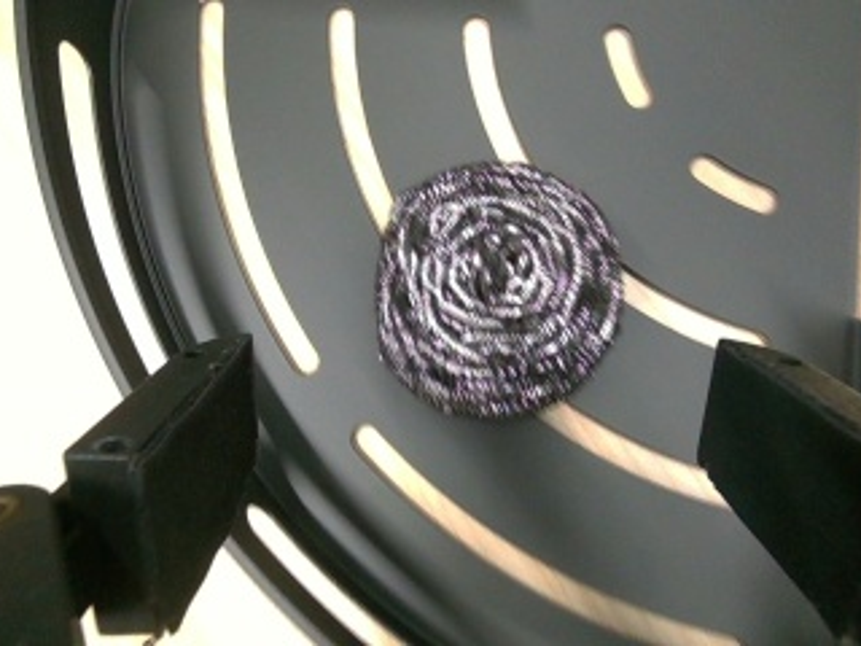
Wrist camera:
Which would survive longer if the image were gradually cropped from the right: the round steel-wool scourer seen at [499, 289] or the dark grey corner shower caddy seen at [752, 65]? the round steel-wool scourer
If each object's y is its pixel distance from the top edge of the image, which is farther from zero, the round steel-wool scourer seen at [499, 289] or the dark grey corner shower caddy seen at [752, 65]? the round steel-wool scourer
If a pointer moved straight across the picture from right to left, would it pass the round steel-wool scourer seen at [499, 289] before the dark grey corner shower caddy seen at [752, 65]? no
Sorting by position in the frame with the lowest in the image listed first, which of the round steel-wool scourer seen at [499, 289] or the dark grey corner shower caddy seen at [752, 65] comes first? the round steel-wool scourer
